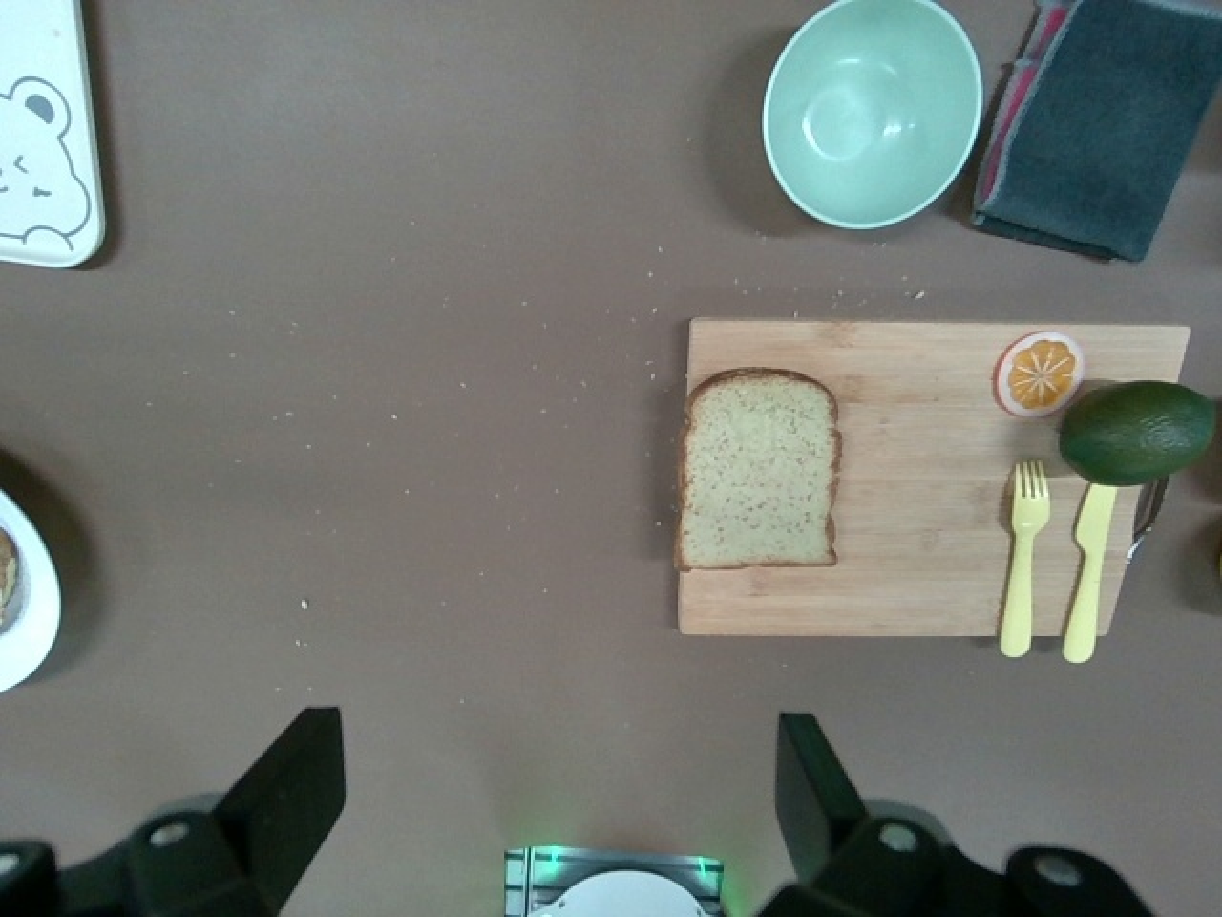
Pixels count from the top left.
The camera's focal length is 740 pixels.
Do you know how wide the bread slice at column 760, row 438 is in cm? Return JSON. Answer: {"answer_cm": 10.6}
